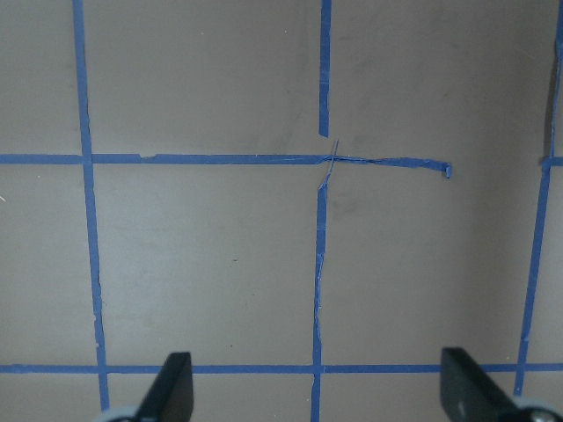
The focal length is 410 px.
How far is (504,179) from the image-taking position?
0.432 meters

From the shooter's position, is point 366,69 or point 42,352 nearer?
point 366,69

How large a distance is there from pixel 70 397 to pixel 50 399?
24 millimetres

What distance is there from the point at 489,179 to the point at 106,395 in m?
0.489

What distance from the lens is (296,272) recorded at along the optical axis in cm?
44.6

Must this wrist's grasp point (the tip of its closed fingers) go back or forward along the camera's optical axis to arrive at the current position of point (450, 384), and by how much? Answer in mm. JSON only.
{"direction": "back", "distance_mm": 24}

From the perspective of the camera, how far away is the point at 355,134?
0.421 m

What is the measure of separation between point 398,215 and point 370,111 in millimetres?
114

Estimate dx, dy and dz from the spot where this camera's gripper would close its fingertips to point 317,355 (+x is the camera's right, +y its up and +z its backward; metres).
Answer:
(0.027, -0.105, -0.303)

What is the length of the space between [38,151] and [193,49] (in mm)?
191

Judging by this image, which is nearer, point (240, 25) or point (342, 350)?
point (240, 25)

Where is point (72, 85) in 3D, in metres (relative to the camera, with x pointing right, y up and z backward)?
(-0.210, 0.127, -0.408)

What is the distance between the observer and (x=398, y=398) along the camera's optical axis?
0.474 meters

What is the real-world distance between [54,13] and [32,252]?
245 millimetres

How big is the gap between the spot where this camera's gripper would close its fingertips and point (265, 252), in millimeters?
283

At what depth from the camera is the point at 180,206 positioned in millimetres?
431

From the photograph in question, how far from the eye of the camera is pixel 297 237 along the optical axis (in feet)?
1.440

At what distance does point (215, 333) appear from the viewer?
1.498 ft

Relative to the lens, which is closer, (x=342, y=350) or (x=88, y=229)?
(x=88, y=229)

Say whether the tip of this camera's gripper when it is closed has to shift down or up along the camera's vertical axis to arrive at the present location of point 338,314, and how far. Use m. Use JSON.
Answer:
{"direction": "down", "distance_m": 0.056}

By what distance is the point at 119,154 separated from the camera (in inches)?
16.53

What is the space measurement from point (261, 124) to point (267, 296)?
0.610 ft

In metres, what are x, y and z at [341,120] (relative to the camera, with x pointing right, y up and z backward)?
(0.061, 0.095, -0.418)

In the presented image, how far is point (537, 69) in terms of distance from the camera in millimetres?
412

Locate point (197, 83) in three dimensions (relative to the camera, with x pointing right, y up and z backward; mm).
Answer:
(-85, 129, -410)
